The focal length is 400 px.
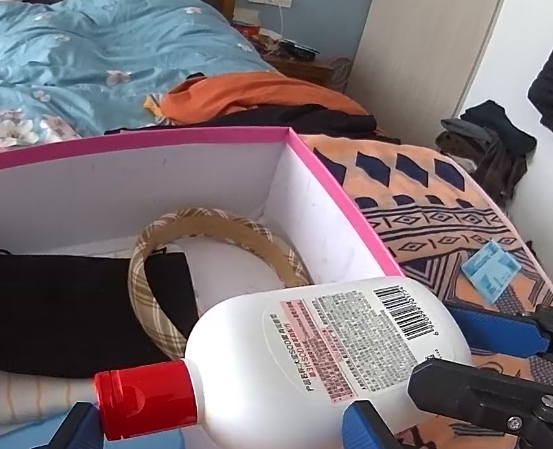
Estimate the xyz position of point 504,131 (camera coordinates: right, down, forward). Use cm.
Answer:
(92.7, -42.1, 141.6)

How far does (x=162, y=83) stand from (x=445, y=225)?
0.760 m

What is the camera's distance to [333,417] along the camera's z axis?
0.376ft

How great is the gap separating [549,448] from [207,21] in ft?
5.207

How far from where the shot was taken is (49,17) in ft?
3.886

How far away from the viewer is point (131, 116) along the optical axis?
80.9 cm

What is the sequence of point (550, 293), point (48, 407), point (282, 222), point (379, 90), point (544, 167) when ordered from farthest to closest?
point (379, 90)
point (544, 167)
point (550, 293)
point (282, 222)
point (48, 407)

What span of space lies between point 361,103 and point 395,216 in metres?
2.072

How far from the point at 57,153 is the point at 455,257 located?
1.356ft

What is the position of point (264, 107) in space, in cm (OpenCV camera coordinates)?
(-1.9, -23.6, 77.7)

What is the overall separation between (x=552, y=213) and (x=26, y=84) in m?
1.795

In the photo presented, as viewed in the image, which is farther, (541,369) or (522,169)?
(522,169)

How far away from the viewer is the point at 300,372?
0.121 meters

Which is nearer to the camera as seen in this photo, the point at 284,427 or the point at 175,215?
the point at 284,427

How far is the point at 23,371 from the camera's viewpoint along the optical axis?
195mm

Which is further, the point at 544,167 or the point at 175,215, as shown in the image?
the point at 544,167

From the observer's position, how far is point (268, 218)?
1.193ft

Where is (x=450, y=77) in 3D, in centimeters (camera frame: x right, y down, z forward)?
(85.6, -74.9, 174.5)

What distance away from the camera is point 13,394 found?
0.193 metres

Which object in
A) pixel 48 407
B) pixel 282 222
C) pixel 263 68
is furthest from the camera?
pixel 263 68

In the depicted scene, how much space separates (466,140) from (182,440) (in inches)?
62.93

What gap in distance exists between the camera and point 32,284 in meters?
0.239

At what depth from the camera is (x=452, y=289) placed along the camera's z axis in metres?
0.392
